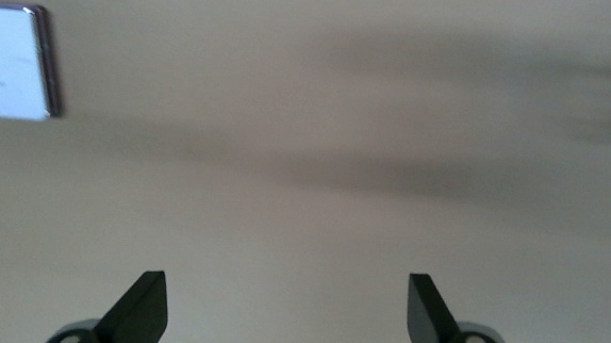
Would the hand remain short of the phone at <16, 84> following a 9.8 inches forward move along its axis? Answer: no
In the wrist view, how should the gripper be shifted to sit in line with the phone at <16, 84> (inches)? A rough figure will do. Tell me briefly. Answer: Go 8 inches to the left and 3 inches up.
